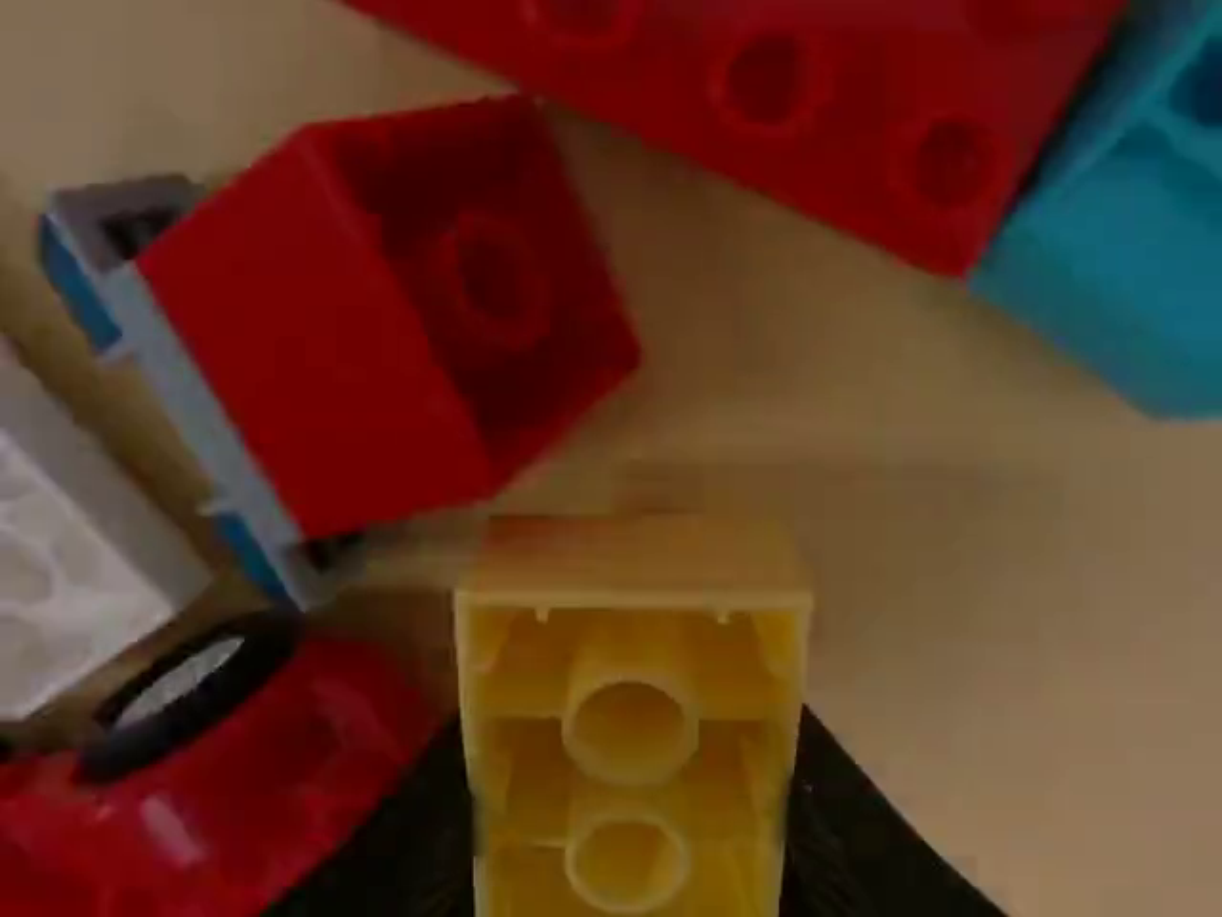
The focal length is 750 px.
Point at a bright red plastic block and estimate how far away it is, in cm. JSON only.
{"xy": [392, 300], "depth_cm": 6.4}
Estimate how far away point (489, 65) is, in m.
0.06
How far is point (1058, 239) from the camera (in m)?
0.07
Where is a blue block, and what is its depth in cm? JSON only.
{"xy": [1104, 258], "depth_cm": 6.7}
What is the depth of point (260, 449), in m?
0.08
